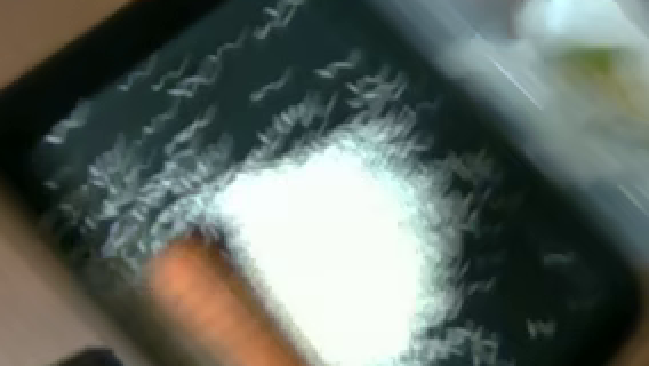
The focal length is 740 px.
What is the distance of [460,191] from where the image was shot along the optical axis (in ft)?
1.249

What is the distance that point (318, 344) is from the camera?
1.186 feet

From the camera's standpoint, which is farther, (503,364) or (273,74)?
(273,74)

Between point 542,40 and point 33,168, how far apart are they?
254 mm

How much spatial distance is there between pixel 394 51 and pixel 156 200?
0.137 meters

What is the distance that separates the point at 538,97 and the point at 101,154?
206mm

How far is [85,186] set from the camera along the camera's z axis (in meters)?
0.373

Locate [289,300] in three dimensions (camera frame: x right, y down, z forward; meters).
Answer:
(-0.015, 0.055, 0.365)

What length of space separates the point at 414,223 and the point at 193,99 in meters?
0.125

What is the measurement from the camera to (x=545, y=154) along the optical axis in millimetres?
343

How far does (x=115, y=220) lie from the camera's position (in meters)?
0.370

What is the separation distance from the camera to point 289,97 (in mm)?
387

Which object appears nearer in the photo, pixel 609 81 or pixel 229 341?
pixel 229 341

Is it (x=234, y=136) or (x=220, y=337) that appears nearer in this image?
(x=220, y=337)

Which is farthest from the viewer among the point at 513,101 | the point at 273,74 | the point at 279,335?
the point at 273,74

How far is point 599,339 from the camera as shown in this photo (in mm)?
367

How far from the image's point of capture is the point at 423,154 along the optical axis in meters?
0.384

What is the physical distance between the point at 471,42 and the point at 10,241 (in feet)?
0.735

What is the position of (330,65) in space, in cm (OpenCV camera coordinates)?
(0.4, -6.2, 39.2)

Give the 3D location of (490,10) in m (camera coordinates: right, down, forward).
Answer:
(0.092, -0.097, 0.403)

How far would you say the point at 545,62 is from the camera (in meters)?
0.366

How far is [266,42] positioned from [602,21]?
0.592 ft

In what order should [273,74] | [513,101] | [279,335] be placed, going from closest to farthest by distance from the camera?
[513,101] < [279,335] < [273,74]
